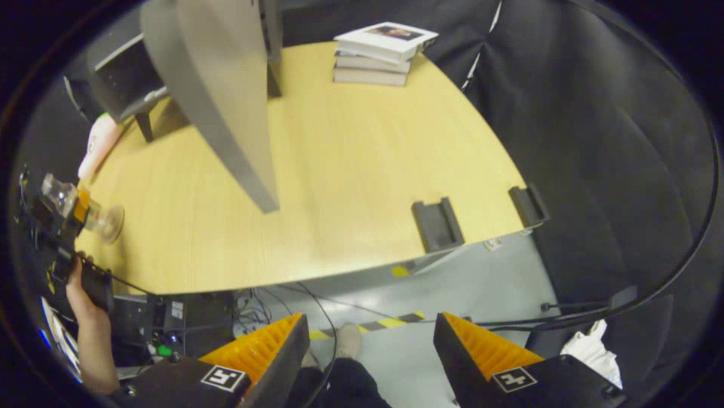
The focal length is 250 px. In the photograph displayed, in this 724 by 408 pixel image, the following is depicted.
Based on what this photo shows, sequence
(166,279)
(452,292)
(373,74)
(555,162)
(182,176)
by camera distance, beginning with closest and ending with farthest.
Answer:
(166,279)
(182,176)
(373,74)
(555,162)
(452,292)

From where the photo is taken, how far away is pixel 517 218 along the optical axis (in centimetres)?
31.4

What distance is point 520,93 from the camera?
30.96 inches

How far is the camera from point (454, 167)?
1.191 feet

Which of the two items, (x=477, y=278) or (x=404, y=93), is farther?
(x=477, y=278)

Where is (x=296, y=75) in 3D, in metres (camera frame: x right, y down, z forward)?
(-0.164, -0.366, 0.511)

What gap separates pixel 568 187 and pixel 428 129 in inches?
30.89

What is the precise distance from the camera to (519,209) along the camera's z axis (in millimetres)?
313

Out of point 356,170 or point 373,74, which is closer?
point 356,170

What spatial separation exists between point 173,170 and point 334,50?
56.8 centimetres

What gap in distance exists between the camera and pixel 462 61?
91.2 cm

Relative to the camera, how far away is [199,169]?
0.353m

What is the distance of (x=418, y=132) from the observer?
403 mm

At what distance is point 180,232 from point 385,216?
0.312 metres

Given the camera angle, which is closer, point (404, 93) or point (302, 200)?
point (302, 200)

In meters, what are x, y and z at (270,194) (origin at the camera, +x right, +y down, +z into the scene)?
(-0.076, -0.010, 0.193)

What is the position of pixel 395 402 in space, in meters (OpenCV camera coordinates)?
(0.144, 1.003, 0.731)

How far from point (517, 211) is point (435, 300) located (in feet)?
2.674

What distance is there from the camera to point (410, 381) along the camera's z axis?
0.786m

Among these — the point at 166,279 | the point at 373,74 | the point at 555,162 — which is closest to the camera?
the point at 166,279

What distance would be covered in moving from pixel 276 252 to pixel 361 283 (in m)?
0.793

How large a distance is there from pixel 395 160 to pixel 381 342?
0.905 m

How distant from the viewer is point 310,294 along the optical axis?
971 mm
